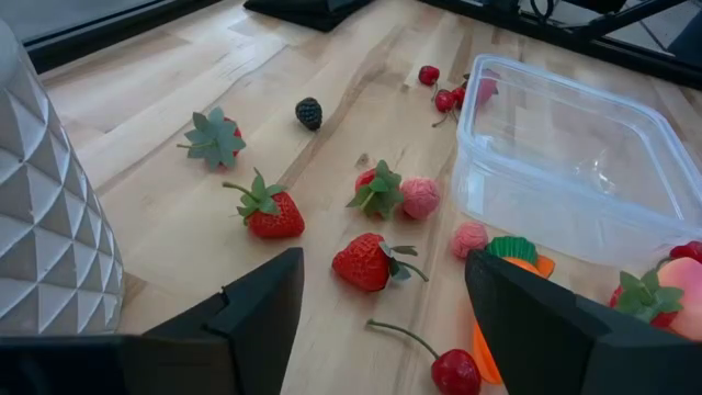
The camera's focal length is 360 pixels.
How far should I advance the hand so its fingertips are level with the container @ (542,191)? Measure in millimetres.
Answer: 109mm.
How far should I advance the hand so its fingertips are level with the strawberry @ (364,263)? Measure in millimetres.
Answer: 76mm.
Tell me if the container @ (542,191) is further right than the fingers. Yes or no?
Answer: Yes.
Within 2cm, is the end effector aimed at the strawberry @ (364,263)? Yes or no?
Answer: No.
